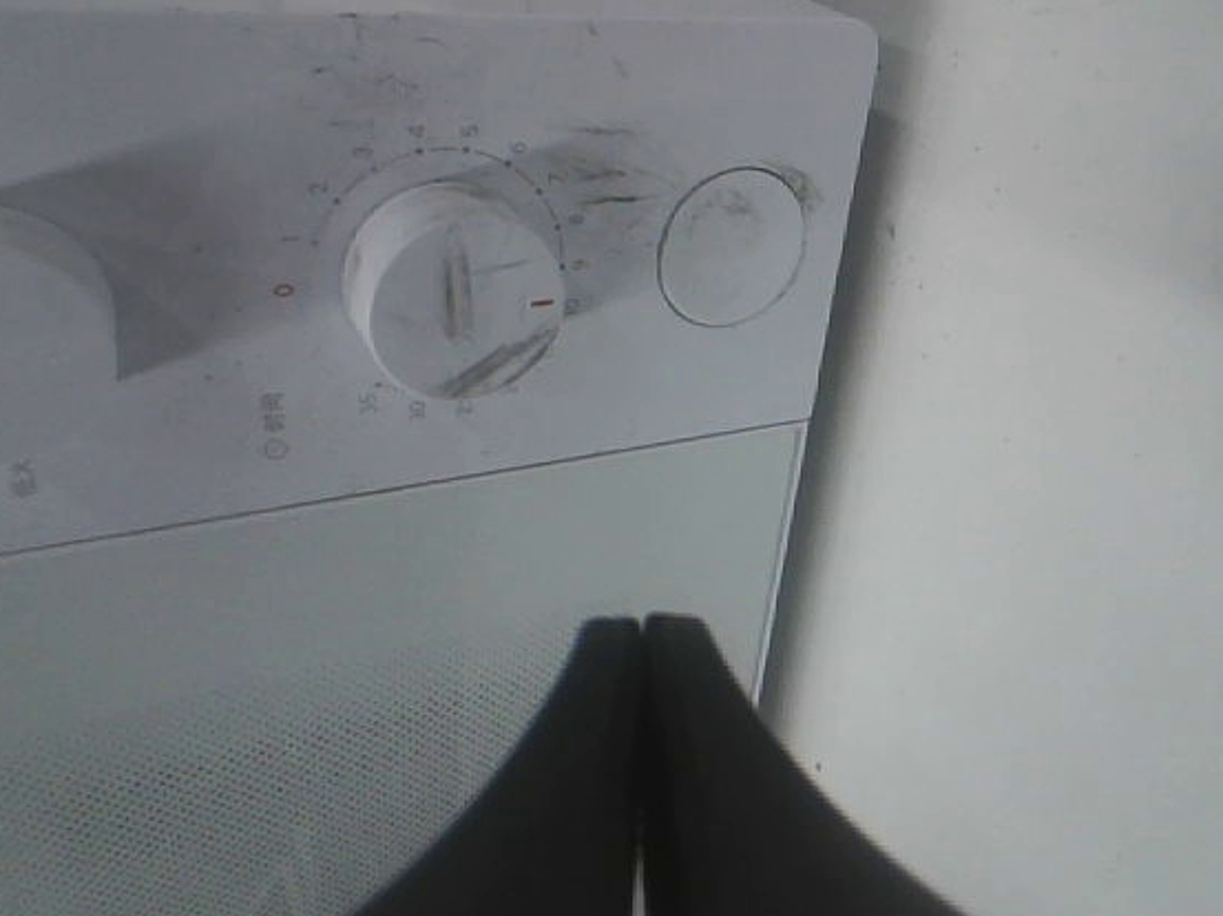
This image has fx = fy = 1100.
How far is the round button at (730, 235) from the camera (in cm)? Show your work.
True size ≈ 3.5 cm
Opposite edges: (730, 169), (730, 326)
Apparent size = 326 − 169 = 157 px
Distance from the camera = focal length × true size ÷ apparent size = 1100 × 3.5 ÷ 157 = 24.5 cm
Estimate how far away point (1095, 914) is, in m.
0.225
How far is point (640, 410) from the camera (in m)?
0.242
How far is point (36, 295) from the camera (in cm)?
16.3
